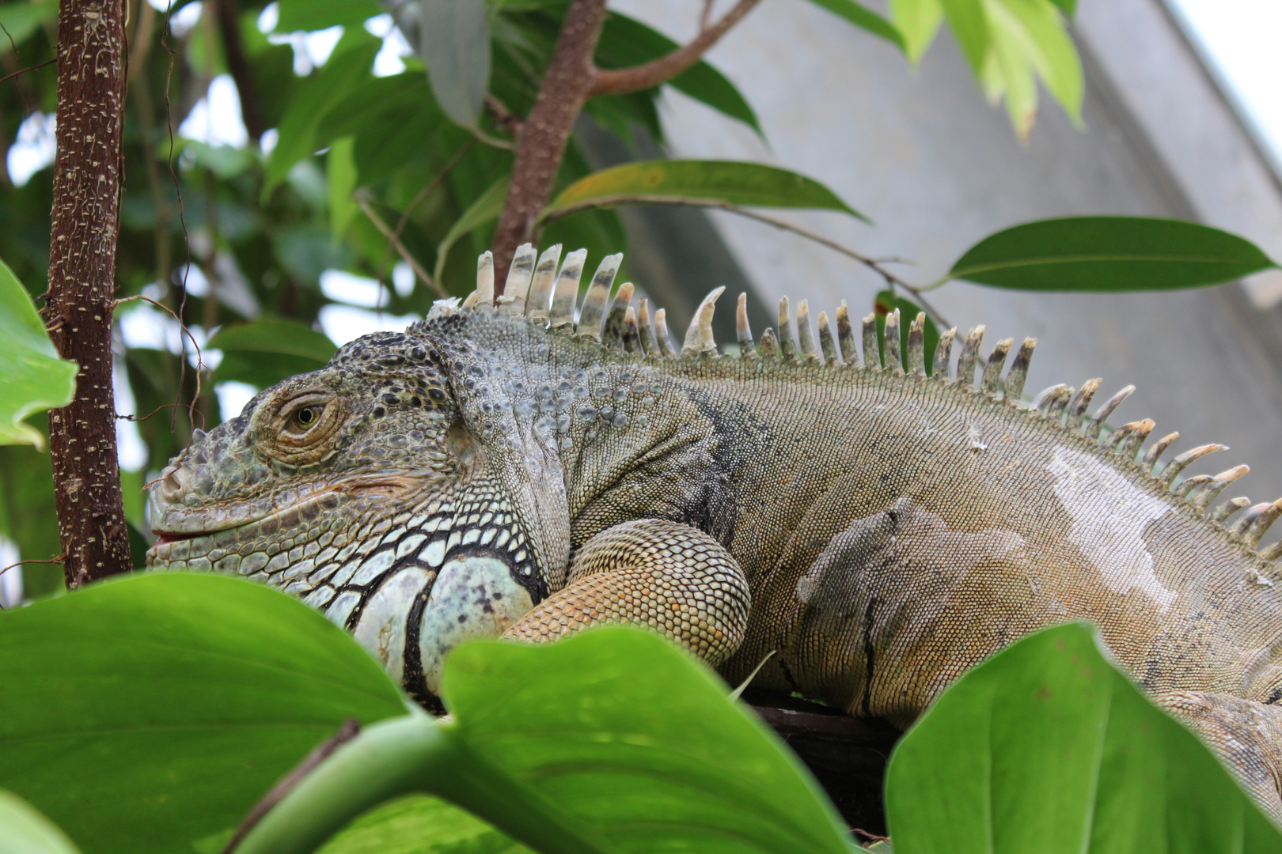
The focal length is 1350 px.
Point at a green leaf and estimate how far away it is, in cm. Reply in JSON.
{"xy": [696, 186], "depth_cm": 35.8}
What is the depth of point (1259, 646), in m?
0.29
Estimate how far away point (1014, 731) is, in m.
0.19
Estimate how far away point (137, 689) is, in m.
0.18
